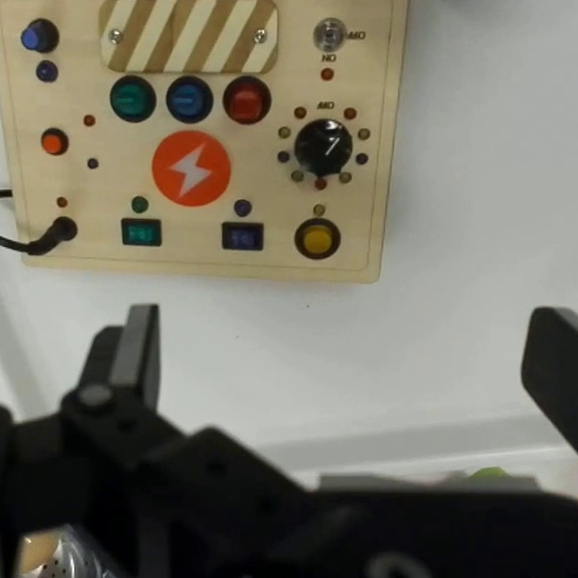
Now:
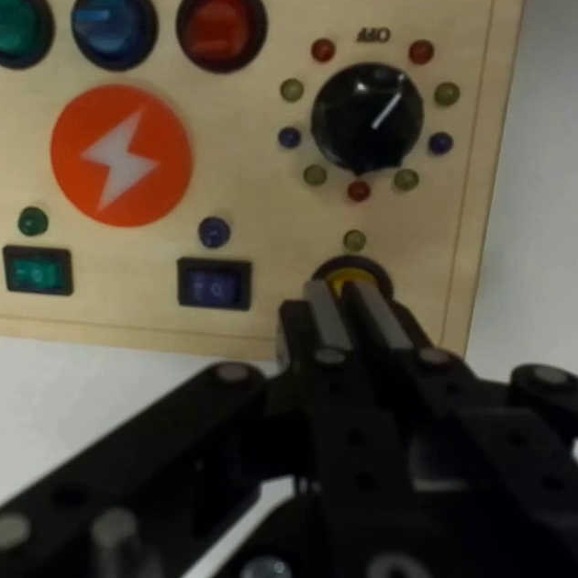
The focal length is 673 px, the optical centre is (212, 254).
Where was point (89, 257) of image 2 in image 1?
[171, 224]
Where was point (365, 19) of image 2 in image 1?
[321, 97]
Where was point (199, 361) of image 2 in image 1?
[234, 281]
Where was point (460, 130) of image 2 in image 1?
[371, 152]
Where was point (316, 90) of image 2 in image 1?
[297, 132]
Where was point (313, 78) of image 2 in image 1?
[295, 126]
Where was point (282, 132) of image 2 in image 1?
[279, 154]
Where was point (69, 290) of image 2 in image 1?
[159, 243]
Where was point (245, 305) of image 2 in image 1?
[260, 247]
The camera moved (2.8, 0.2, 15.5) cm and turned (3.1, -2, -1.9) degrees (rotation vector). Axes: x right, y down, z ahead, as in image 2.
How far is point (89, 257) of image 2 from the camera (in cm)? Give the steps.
In image 1: (171, 224)
Lens distortion: small
Without the rotation = (171, 224) rotated by (-3.1, 2, 1.9) degrees = (195, 259)
Disparity in x = 195 - 89 = 106 px
Pixels from centre = 195 - 212 = -17 px
Depth = (focal length * move right - pixels from centre * move ahead) / disparity = (673 * 2.8 - (-17) * 15.5) / 106 = (1884.4 - (-263.5)) / 106 = 2147.9 / 106 = 20.3 cm
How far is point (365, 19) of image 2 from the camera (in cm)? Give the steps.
In image 1: (321, 97)
Lens distortion: small
Without the rotation = (321, 97) rotated by (-3.1, 2, 1.9) degrees = (348, 138)
Disparity in y = 138 - 19 = 119 px
Pixels from centre = 138 - 254 = -116 px
Depth = (focal length * move down - pixels from centre * move ahead) / disparity = (673 * 0.2 - (-116) * 15.5) / 119 = (134.6 - (-1798)) / 119 = 1932.6 / 119 = 16.2 cm
